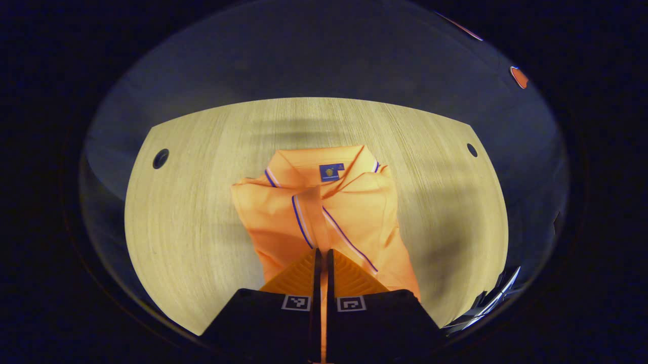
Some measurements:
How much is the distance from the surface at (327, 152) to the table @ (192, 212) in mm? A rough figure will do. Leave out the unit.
271
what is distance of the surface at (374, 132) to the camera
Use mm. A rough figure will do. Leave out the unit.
318
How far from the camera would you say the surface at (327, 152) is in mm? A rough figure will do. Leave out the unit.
267
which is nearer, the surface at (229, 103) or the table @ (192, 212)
table @ (192, 212)
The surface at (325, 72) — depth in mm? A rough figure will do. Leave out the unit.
242
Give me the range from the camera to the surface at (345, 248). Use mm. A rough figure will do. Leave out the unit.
206
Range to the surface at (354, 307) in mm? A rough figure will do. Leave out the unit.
60
